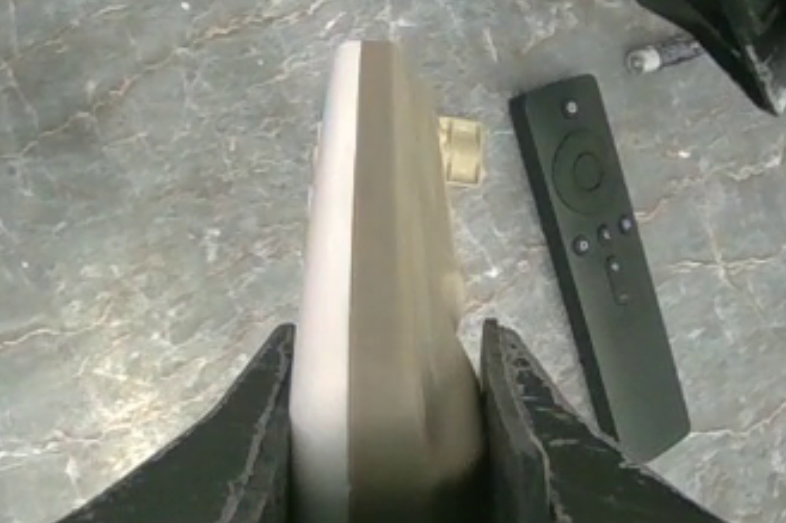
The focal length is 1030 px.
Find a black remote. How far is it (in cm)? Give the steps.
Pixel: (562, 118)
Edges: (550, 84), (654, 454)
Size in pixels = √((654 − 550)² + (454 − 84)²) = 384 px
Actual size ≈ 15.0 cm
Depth = focal length × actual size ÷ size in pixels = 1030 × 15.0 ÷ 384 = 40.2 cm
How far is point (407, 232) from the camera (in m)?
0.135
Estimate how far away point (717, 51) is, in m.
0.361
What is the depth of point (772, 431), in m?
0.459
